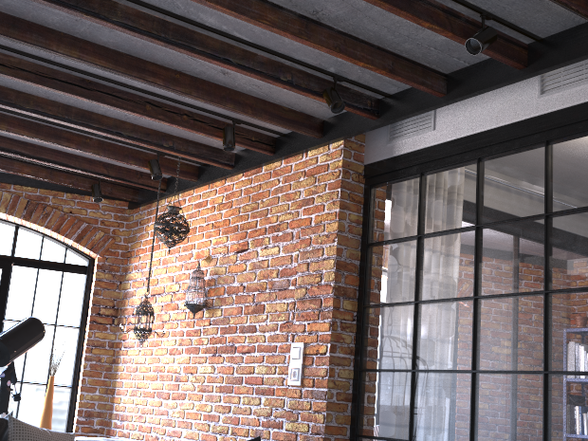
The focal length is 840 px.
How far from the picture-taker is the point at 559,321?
13.0ft

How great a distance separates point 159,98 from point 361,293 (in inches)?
67.3

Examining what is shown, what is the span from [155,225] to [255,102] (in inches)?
57.4

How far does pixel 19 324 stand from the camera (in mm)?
6303

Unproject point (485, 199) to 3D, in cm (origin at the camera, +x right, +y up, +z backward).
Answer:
(100, 11, -447)

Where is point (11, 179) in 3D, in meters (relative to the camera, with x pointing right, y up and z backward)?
(-2.45, 0.35, -7.19)

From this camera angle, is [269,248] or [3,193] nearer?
[269,248]

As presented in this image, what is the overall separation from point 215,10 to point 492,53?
1314 mm

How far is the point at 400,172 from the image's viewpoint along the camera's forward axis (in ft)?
16.5

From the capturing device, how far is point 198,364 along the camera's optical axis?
6060 mm

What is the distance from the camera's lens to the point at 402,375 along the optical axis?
185 inches

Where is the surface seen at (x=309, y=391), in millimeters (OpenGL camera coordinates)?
(91, -1008, -4984)

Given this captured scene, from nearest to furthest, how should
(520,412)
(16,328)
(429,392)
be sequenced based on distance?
1. (520,412)
2. (429,392)
3. (16,328)

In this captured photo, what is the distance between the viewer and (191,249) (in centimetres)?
648

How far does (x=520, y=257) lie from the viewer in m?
4.21

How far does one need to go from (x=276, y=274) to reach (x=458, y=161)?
1.48 metres

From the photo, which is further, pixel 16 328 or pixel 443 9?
pixel 16 328

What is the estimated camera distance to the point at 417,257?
4766mm

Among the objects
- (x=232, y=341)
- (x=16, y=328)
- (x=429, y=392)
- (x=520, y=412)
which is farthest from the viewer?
(x=16, y=328)

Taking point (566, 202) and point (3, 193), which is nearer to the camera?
point (566, 202)

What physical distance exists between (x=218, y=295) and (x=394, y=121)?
1.97 metres

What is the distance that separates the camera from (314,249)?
5.22m

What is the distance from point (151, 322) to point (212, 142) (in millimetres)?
1443
